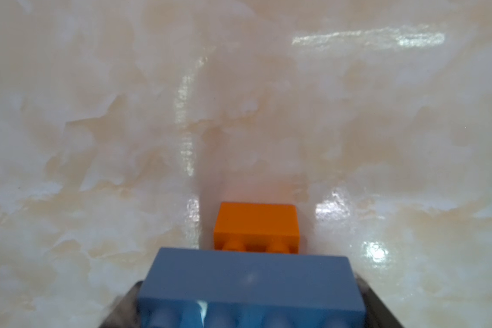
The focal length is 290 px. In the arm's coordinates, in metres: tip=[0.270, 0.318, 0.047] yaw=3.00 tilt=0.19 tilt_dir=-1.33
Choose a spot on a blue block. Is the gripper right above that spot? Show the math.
Blue block: at (251, 322)
Going straight down, the gripper lands at: (243, 304)
Offset right in the image ≈ 0.003 m
Offset up in the image ≈ 0.010 m (measured parallel to the ground, though from here the point appears below the landing spot)
Image right, in the arm's axes = (cos(yaw), sin(yaw)) = (cos(3.00), sin(3.00)) = (-0.990, 0.141)
Image up, in the arm's axes = (-sin(yaw), cos(yaw)) = (-0.141, -0.990)
Move = offset right × image right + offset up × image up = 0.003 × (-0.990, 0.141) + 0.010 × (-0.141, -0.990) = (-0.004, -0.009) m
Goal = tip + move = (0.270, 0.318) + (-0.004, -0.009) = (0.266, 0.309) m
Distance to move = √((-0.004)² + (-0.009)²) = 0.010 m
Lined up (within 0.02 m)? 0.010 < 0.02, so yes
